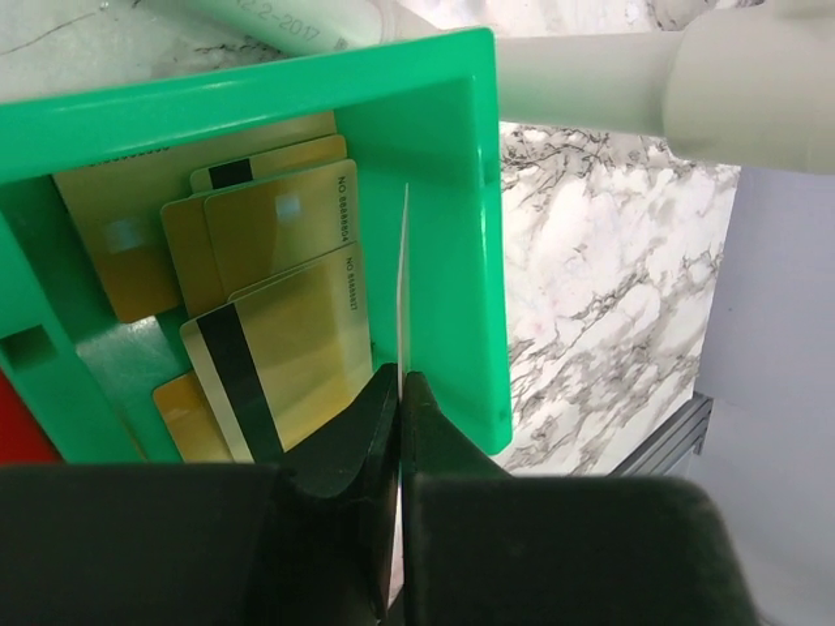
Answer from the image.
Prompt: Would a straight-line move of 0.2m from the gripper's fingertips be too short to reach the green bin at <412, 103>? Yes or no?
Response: no

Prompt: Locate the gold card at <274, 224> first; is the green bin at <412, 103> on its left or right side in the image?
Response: right

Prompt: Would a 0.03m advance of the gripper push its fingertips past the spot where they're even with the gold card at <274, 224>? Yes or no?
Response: no

